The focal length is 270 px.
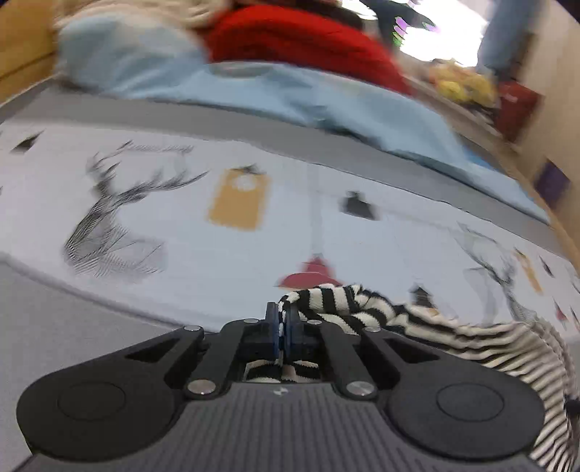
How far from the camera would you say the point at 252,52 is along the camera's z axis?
529mm

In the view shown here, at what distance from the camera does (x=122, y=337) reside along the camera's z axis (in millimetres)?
176

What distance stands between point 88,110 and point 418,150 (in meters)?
0.77

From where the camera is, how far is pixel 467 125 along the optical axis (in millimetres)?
1040

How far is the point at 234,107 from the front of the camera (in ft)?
1.73

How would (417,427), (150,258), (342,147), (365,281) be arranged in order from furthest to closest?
(342,147) > (365,281) > (150,258) > (417,427)

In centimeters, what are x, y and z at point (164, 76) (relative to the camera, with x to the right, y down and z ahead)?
(-28.4, -39.8, 50.3)

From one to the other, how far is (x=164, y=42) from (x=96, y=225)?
51.9 centimetres

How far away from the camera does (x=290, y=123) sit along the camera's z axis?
0.54 m

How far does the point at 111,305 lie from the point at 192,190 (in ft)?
0.56

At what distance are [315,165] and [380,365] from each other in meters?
0.39

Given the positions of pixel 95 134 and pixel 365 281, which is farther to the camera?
pixel 95 134

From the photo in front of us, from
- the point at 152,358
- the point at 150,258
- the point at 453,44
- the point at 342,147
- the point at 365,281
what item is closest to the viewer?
the point at 152,358

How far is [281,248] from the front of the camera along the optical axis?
0.28 metres

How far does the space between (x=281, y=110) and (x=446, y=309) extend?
1.652ft

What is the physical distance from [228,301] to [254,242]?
76 millimetres

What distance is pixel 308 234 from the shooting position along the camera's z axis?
0.31m

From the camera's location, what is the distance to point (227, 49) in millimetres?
523

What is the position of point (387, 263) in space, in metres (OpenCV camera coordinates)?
(0.126, 0.023, 0.308)

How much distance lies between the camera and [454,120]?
1.04 metres

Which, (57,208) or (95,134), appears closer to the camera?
(57,208)

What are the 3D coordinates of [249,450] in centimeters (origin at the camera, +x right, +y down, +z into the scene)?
(-0.7, 3.9, 4.0)

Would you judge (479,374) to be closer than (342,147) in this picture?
Yes
